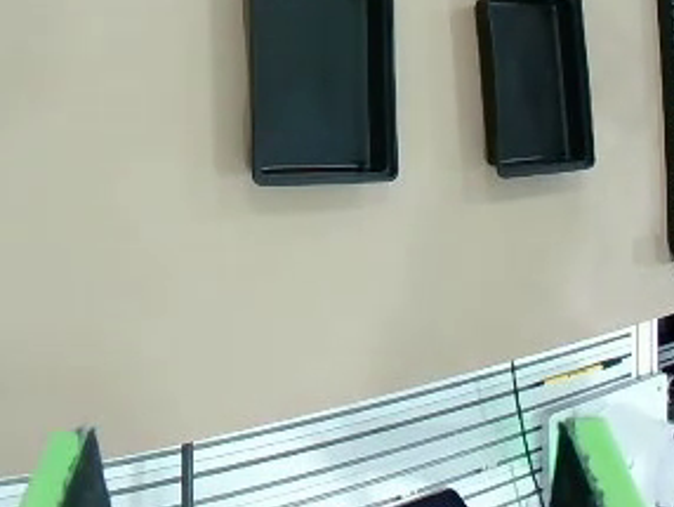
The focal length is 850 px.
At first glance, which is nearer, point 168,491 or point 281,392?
point 281,392

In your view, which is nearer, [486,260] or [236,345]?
[236,345]

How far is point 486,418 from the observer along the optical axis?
1.02m

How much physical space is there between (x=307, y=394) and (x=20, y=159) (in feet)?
1.04

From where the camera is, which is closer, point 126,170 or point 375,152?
point 126,170

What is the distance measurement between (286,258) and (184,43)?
0.20 metres

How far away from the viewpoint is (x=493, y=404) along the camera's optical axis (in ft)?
3.37

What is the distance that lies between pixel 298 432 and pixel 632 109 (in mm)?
527

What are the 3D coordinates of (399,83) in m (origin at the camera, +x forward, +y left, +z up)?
(0.765, -0.058, 0.155)

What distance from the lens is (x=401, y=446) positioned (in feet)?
3.16

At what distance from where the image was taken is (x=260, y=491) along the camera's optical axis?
878 millimetres

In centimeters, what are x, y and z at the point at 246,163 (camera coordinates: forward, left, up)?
(69.1, 7.5, 7.3)

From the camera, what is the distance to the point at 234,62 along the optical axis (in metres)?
0.68

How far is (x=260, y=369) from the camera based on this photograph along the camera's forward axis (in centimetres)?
71.0

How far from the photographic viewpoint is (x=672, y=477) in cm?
98.9

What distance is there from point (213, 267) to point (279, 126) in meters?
0.13

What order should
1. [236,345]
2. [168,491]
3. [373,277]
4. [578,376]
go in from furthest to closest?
[578,376], [168,491], [373,277], [236,345]

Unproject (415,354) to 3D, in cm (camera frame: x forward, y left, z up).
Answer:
(79.4, -7.4, -9.6)

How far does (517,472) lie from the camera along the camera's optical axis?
3.480 ft

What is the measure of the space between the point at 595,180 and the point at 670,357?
5.006ft

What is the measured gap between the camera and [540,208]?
2.845 ft

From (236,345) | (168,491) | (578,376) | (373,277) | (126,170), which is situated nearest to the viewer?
(126,170)

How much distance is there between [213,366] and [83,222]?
0.16 meters
